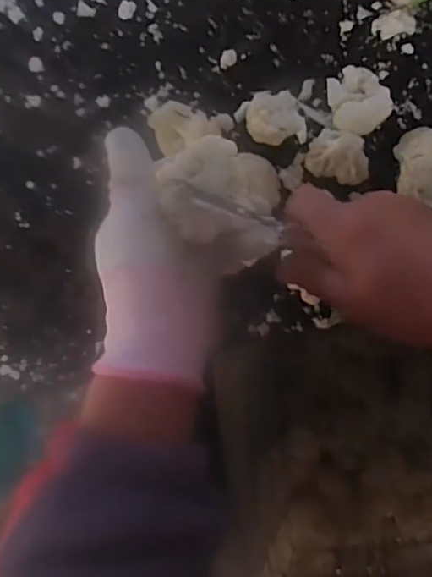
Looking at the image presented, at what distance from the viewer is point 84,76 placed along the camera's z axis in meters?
0.465

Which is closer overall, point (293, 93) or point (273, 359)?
point (293, 93)

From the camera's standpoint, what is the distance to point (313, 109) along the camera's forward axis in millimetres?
422

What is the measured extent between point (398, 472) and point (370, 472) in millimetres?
32

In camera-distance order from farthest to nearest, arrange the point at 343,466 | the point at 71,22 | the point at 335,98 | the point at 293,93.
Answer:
1. the point at 343,466
2. the point at 71,22
3. the point at 293,93
4. the point at 335,98

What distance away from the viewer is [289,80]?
428 millimetres

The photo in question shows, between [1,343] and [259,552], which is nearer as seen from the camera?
[1,343]

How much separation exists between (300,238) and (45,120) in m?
0.259

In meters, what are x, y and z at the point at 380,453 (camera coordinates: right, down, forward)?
(0.192, 0.191, 0.688)

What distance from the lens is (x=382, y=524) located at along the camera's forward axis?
0.700 meters

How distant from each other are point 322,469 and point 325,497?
32 millimetres

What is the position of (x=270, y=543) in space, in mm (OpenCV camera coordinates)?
(56, 252, 606)

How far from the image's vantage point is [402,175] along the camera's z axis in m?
0.387

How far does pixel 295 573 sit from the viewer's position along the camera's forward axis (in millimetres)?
623

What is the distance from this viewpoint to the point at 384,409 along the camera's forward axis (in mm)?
682

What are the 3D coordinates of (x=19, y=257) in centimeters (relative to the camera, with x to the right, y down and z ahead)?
(-14.9, -2.5, 47.4)

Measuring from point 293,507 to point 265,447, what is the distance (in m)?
0.116

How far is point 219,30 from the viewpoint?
0.443 meters

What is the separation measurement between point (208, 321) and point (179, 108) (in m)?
0.169

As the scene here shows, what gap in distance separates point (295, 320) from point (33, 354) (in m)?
0.199

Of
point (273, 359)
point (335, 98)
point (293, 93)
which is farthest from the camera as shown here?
point (273, 359)

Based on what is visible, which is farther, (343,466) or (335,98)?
(343,466)

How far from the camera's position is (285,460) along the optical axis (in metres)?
0.686
